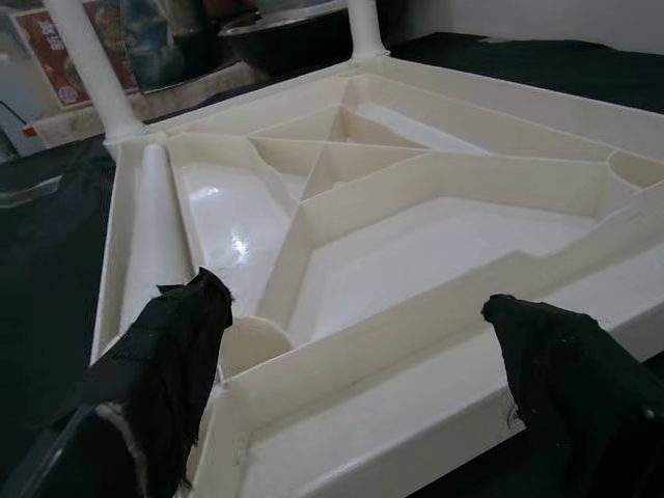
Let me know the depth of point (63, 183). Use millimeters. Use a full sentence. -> Relative to the camera, point (63, 183) sits at a depth of 446 millimeters.
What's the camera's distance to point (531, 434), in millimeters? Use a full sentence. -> The estimated depth of point (531, 434) from the camera is 82 millimeters.
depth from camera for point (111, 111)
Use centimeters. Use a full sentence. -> From the viewpoint of this photo, point (111, 111) is 41.6 centimeters away.
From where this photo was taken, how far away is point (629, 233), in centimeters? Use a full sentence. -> Seen from the camera, point (629, 233) lies at a depth of 16.5 centimeters.
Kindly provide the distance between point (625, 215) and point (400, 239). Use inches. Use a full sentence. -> The actual distance between point (625, 215) and point (400, 239) is close to 4.1 inches.
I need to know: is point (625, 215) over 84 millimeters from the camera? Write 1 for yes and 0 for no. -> 1
